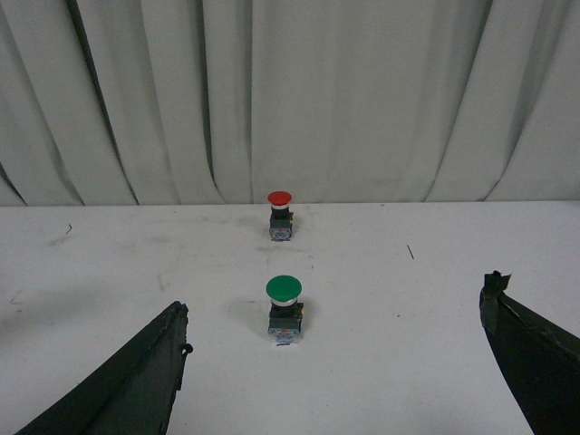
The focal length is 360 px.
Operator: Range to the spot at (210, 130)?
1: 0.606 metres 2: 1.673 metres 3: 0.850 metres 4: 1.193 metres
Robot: 1
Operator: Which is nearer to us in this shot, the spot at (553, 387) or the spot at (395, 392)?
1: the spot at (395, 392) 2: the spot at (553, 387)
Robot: 2
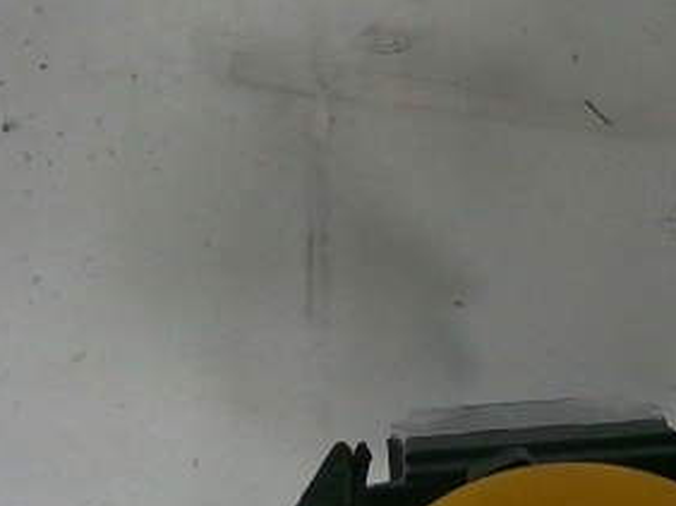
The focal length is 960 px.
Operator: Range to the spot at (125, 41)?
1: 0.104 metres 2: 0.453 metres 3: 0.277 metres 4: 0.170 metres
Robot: 4
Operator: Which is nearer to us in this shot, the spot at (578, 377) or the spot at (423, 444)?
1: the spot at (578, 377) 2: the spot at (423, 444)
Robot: 2
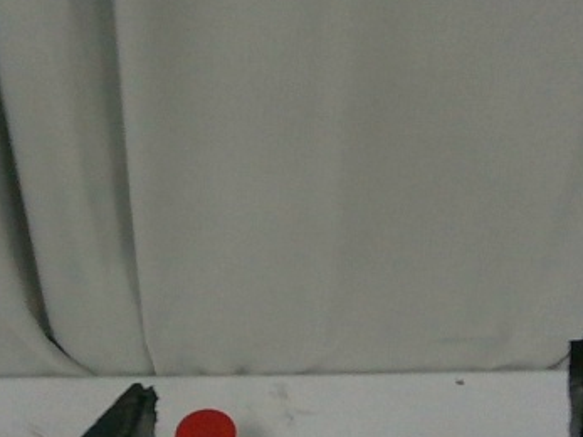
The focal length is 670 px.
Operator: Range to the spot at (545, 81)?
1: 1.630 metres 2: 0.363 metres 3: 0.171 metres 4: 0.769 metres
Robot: 2
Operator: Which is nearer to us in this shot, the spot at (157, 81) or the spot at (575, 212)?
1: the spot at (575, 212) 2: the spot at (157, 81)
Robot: 2
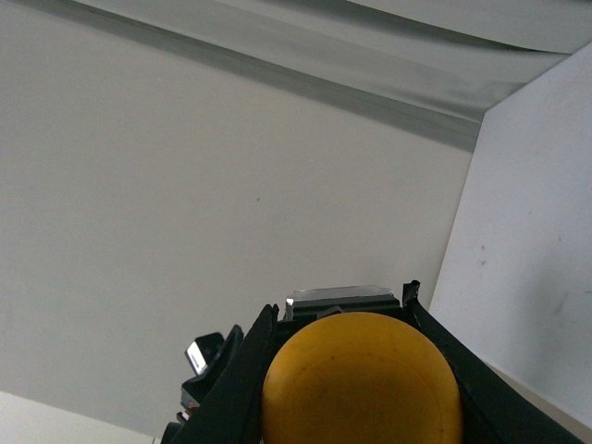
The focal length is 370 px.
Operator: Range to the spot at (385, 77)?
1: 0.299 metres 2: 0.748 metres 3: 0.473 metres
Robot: 2
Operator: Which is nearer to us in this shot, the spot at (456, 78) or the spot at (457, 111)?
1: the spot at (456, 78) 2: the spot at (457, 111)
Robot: 1
